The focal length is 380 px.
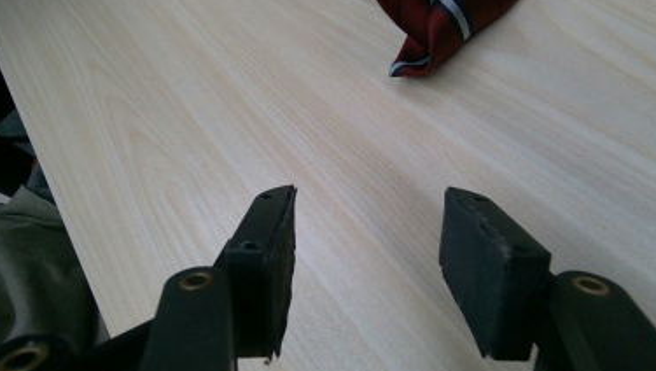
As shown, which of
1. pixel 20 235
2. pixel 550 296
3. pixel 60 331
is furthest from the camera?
pixel 20 235

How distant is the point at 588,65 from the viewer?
14.9cm

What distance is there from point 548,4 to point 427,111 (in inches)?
2.70

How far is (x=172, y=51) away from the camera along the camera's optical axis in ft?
0.811

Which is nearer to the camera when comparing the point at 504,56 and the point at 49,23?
the point at 504,56

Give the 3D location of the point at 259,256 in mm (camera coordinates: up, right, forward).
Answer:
(-13, -13, 70)

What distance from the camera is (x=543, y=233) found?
0.453 feet

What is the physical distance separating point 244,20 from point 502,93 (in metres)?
0.156

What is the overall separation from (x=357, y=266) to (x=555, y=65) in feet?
0.382

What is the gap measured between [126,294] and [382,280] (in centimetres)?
13.8

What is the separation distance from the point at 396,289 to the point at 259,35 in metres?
0.161

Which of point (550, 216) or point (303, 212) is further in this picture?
point (303, 212)

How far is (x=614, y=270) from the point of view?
12.7 cm

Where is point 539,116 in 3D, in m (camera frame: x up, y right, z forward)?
(0.028, 0.085, 0.151)

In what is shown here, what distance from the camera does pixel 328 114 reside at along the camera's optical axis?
0.618 feet

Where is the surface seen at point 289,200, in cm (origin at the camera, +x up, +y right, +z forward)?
(-0.4, -1.0, 9.7)

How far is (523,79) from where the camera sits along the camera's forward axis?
0.158 meters

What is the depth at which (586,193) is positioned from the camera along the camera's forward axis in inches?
5.38

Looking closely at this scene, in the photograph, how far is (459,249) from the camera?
0.089 meters

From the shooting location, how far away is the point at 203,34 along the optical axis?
24.1cm

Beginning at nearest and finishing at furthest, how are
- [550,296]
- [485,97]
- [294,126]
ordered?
[550,296] < [485,97] < [294,126]

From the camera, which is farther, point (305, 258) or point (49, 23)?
point (49, 23)

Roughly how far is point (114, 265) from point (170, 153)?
0.227 feet
